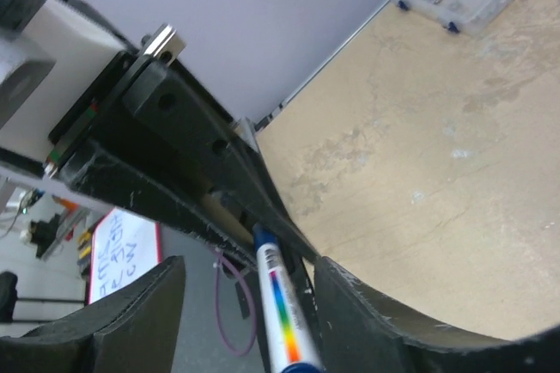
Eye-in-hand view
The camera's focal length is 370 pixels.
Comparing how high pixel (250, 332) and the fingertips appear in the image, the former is lower.
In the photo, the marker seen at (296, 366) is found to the right of the gripper.
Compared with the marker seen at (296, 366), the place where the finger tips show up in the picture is higher.
